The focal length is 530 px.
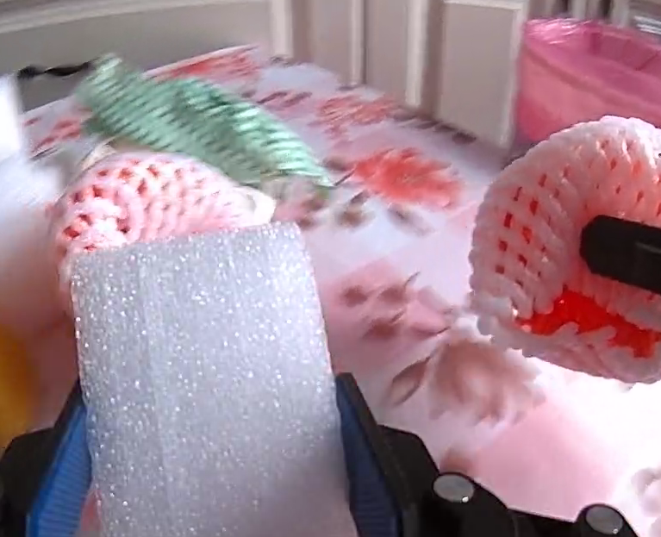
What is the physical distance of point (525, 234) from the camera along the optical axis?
0.161m

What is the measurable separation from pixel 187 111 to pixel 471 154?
217mm

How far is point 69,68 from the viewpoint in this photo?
56.6 centimetres

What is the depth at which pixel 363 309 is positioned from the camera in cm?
25.7

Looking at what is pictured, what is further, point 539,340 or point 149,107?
point 149,107

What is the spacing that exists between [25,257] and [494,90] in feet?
1.985

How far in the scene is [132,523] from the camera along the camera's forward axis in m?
0.092

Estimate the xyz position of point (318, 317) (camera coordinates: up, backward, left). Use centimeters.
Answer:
(-1.0, -11.1, 0.2)

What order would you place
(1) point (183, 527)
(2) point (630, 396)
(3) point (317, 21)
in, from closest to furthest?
(1) point (183, 527) < (2) point (630, 396) < (3) point (317, 21)

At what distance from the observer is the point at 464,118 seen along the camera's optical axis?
2.191 feet

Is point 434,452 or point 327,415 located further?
point 434,452

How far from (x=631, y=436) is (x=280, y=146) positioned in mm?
222

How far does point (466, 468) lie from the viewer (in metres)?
0.194

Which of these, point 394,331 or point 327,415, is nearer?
point 327,415

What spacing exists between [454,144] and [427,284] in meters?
0.165

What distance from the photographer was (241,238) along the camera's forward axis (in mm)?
112

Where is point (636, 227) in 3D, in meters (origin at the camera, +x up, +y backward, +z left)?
(0.011, -0.141, -0.094)

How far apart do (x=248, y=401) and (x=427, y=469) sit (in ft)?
0.123

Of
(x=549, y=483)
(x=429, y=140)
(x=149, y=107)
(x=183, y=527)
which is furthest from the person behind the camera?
(x=429, y=140)

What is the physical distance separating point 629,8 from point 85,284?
2.426 ft

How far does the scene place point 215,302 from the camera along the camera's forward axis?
0.106 metres

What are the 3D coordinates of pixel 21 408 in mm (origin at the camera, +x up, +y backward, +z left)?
(-59, -183, 122)

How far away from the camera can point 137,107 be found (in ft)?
0.845
